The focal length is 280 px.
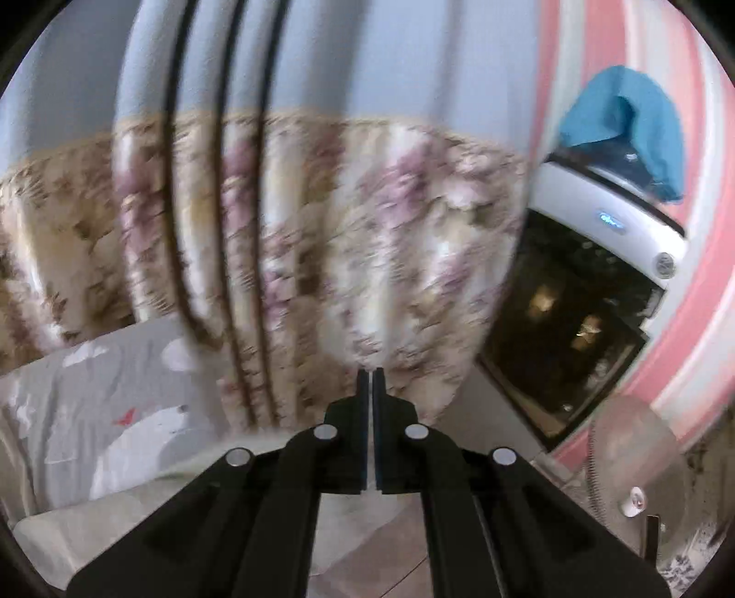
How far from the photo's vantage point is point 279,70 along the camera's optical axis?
0.260 m

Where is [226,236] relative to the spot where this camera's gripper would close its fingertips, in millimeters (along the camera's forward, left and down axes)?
(223, 198, -128)

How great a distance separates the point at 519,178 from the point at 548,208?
88 mm

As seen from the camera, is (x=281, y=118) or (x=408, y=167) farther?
(x=408, y=167)

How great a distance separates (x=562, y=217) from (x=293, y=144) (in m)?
0.515

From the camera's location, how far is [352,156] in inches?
16.73

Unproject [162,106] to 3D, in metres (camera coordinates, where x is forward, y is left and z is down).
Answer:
(0.189, 0.223, -0.213)

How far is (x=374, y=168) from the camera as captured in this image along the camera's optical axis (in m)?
0.411

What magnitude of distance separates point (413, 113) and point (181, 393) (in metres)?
0.478

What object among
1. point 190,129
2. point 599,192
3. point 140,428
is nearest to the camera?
point 140,428

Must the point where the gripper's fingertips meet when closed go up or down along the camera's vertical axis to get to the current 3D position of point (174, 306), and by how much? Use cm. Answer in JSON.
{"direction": "up", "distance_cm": 3.1}

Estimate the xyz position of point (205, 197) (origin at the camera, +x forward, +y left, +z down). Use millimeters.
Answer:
(296, 205, -133)

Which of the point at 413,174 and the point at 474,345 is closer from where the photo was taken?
the point at 413,174

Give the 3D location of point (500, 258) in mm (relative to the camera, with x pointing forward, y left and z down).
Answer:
(524, -268, -90)

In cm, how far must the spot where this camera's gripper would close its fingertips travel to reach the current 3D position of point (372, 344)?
41.9

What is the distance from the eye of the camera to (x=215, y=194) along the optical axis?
1.002ft

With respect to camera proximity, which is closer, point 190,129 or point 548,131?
point 190,129

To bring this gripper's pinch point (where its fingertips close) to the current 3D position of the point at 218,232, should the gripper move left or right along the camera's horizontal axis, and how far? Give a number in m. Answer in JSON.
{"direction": "left", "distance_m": 0.204}

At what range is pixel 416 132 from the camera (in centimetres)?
36.8

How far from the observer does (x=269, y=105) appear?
0.286 metres

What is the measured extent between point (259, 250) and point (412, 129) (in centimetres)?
29.9

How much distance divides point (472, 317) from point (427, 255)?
18.3 centimetres

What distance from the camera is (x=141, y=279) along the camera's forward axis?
28.3cm

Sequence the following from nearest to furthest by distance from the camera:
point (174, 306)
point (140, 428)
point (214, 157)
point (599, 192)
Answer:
point (140, 428)
point (214, 157)
point (174, 306)
point (599, 192)

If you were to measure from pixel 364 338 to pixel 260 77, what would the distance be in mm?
473

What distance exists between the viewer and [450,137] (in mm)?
402

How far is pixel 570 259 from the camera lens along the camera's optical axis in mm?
473
